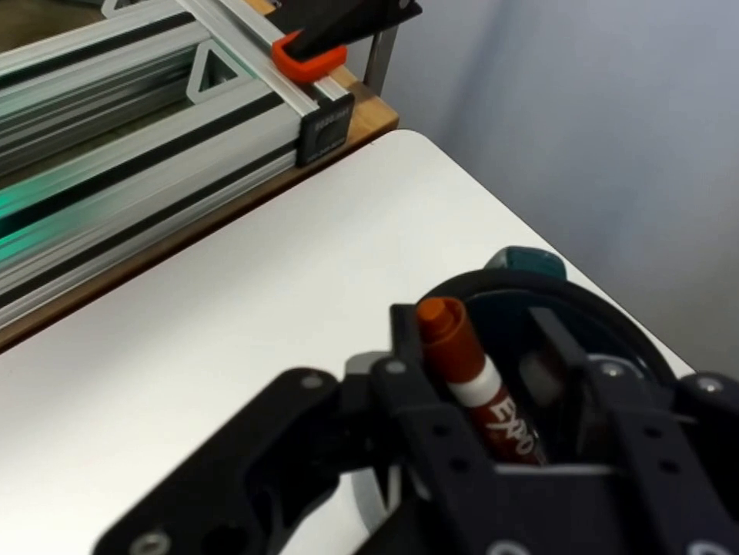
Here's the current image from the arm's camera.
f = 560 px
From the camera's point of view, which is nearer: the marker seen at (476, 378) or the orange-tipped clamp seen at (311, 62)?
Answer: The marker.
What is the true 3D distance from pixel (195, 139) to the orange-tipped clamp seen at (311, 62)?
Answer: Around 78 millimetres.
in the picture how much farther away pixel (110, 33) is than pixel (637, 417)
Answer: Around 194 millimetres.
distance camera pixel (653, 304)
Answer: Around 1024 millimetres.
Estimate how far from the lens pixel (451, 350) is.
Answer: Around 162 millimetres.
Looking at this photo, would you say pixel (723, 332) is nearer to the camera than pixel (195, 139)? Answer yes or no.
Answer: No.
